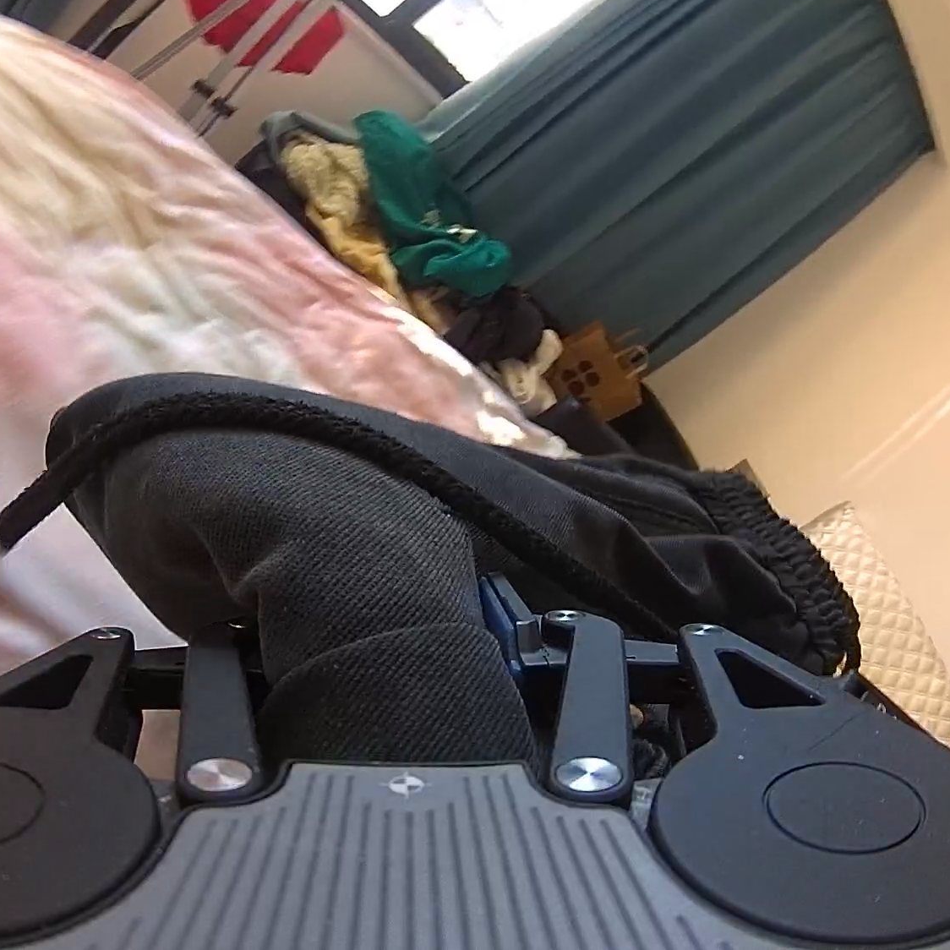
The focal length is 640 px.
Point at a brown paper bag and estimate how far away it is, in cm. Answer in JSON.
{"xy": [603, 376], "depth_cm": 195.4}
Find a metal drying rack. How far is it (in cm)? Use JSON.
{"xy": [265, 32], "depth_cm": 105.8}
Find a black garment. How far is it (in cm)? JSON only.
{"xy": [334, 518], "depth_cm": 10.0}
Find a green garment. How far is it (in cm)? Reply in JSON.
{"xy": [434, 207], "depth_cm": 165.3}
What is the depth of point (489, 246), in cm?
153.0
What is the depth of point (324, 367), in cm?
60.7
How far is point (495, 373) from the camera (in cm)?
157.8
